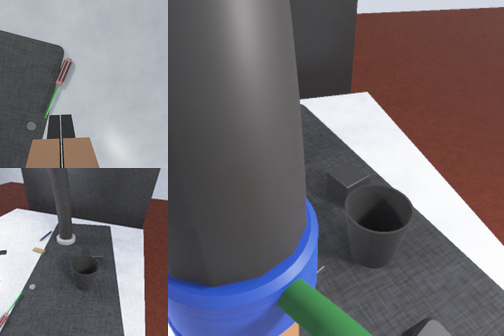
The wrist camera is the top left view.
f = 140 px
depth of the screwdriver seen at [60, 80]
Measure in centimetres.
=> 24.0
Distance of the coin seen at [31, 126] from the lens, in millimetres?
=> 269
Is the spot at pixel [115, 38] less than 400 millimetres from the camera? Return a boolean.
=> true
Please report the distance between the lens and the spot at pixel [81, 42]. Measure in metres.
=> 0.240
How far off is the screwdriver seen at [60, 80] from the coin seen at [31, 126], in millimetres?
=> 115
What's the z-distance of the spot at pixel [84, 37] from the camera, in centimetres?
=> 23.8
